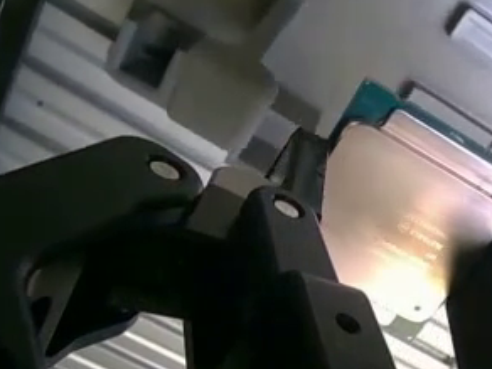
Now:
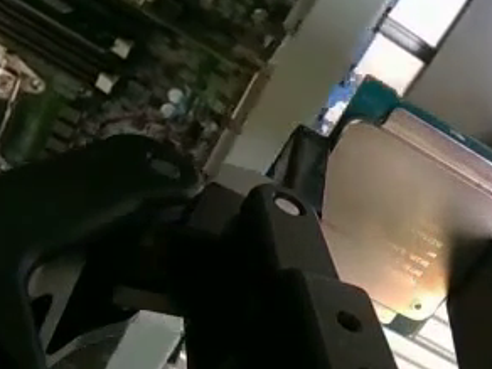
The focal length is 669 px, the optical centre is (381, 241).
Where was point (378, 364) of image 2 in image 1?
on the gripper
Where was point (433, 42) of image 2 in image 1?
out of view
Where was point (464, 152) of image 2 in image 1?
moved
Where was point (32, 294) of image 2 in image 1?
on the gripper
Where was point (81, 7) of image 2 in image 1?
out of view
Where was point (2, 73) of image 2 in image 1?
out of view
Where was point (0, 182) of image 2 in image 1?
on the gripper
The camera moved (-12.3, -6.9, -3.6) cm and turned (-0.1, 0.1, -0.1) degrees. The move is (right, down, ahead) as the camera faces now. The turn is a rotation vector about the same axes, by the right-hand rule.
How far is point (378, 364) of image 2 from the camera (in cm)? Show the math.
In image 1: it moves with the camera, so can't triangulate
Depth by eye ≈ 8.2 cm
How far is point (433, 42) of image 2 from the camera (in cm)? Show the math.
In image 1: out of view, so can't triangulate
Depth by eye ≈ 35.2 cm
